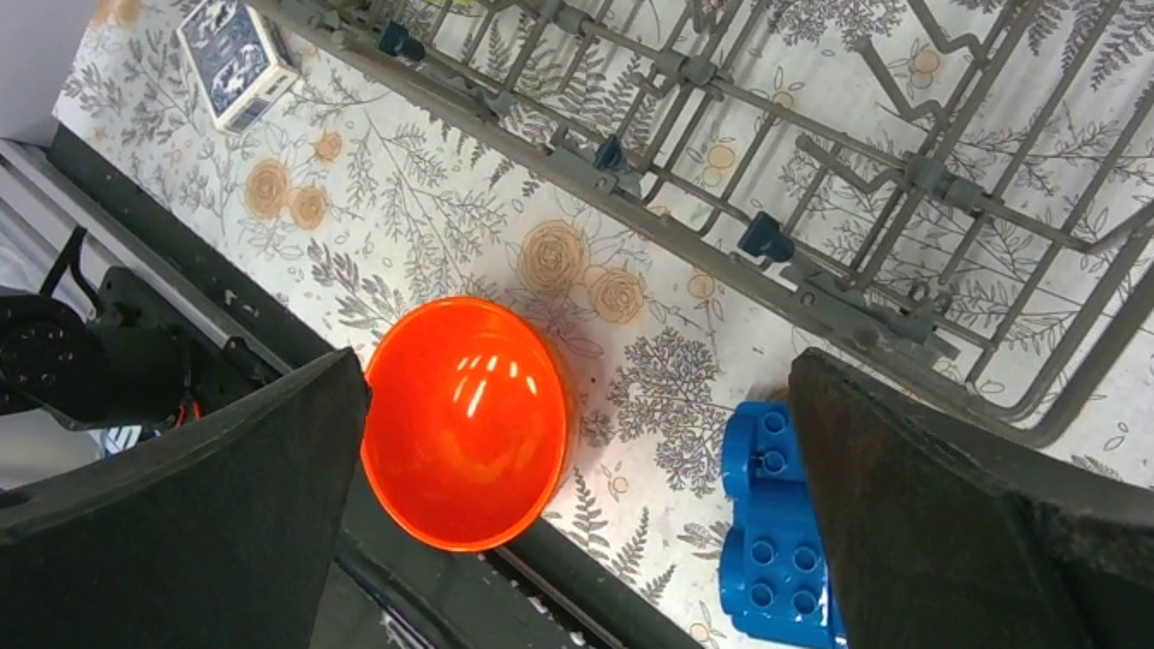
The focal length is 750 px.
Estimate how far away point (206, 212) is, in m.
0.501
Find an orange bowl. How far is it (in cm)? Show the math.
Pixel: (473, 407)
Edge pixels: (461, 549), (478, 299)
Size in the image = √((478 - 461)² + (549 - 299)²) = 251 px
Actual size ≈ 11.0 cm
Distance from the camera = focal length · actual size / size in the image = 750 · 11.0 / 251 = 32.9 cm
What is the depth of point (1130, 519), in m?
0.063
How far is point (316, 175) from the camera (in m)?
0.460
